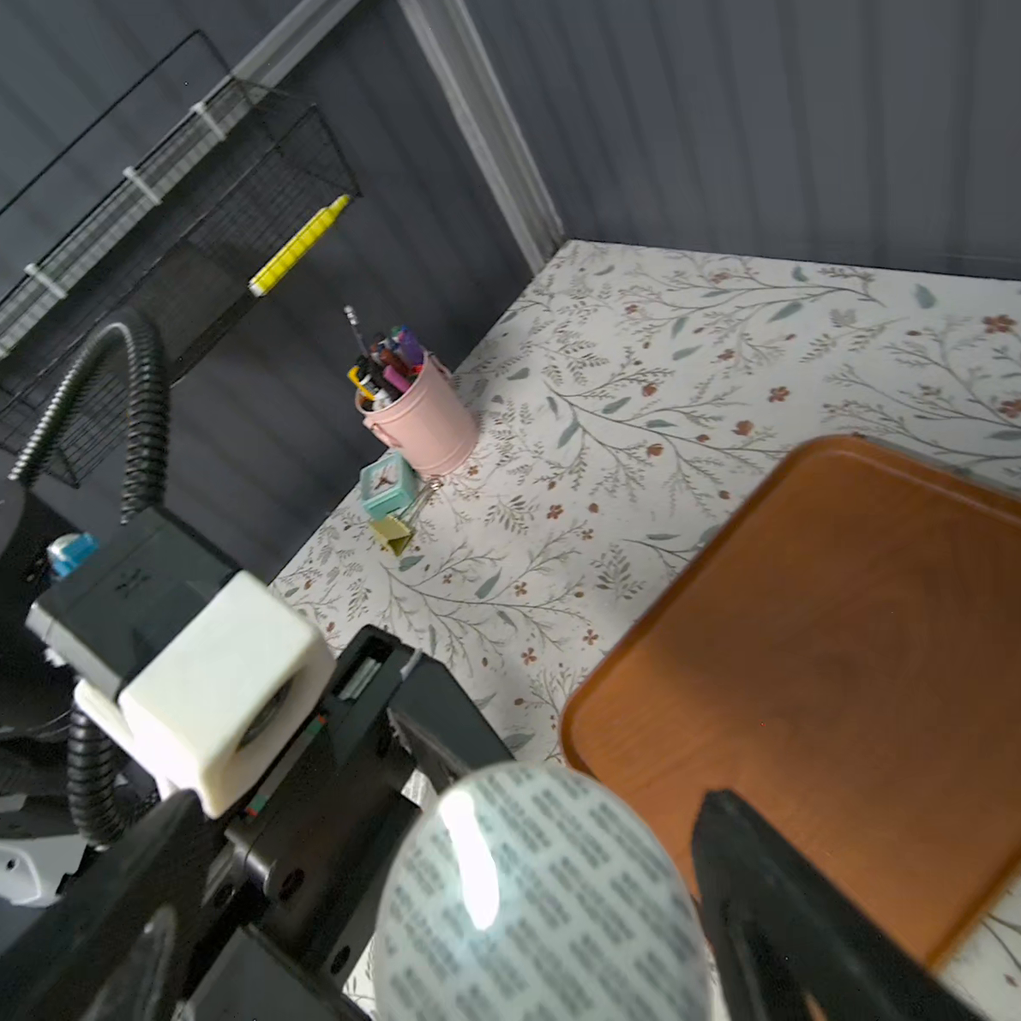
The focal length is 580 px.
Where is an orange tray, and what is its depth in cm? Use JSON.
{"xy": [904, 658], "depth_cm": 33.9}
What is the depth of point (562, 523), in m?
0.54
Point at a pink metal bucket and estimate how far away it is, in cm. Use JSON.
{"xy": [424, 426], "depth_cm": 62.1}
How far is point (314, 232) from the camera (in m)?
0.52
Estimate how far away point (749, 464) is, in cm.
46.5
